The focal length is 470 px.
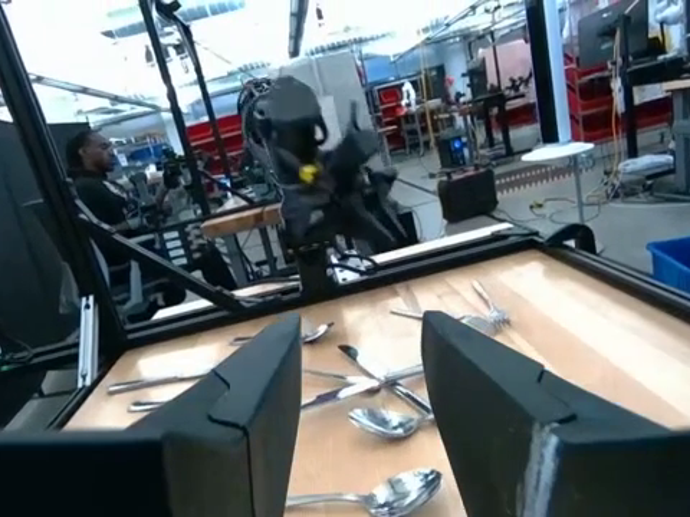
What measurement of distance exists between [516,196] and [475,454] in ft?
15.195

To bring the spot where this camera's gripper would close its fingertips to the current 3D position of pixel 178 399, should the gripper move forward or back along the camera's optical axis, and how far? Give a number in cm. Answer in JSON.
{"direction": "back", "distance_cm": 4.6}

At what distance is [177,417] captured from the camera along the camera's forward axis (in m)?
0.060

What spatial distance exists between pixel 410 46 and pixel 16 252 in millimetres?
4142

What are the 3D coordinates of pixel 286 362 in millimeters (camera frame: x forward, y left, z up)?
(78, 10, -17)

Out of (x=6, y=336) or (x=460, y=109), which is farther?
(x=460, y=109)

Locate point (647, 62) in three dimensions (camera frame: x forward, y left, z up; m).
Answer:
(4.304, -2.708, 1.759)

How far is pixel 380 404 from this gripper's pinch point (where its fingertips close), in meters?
0.376

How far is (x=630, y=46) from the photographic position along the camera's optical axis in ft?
14.283

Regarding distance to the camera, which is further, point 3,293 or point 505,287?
point 3,293

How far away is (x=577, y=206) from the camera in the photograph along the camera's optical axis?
3942 mm

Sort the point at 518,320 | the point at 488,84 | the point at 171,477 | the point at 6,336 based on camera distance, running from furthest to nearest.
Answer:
the point at 488,84
the point at 6,336
the point at 518,320
the point at 171,477

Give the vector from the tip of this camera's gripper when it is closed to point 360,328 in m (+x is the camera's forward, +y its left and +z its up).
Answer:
(0.537, -0.015, -0.078)

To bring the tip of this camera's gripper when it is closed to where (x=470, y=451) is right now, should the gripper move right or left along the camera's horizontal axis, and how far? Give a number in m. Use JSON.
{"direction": "right", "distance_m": 0.017}

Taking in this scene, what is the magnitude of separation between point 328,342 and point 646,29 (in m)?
5.041

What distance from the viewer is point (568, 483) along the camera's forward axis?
56mm

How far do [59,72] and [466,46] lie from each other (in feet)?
13.522

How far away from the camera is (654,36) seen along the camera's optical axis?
14.094ft

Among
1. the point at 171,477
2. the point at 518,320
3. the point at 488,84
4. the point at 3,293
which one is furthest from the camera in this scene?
the point at 488,84

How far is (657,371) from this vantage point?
41.8 cm

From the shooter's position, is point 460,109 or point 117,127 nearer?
point 117,127

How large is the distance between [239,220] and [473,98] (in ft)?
12.032

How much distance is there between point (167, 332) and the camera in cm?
79.8

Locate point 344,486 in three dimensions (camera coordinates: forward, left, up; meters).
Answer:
(0.370, 0.001, -0.180)

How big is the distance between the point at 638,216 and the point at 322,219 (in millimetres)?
3832

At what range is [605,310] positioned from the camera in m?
0.536

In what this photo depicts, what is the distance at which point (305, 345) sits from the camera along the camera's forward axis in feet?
2.087
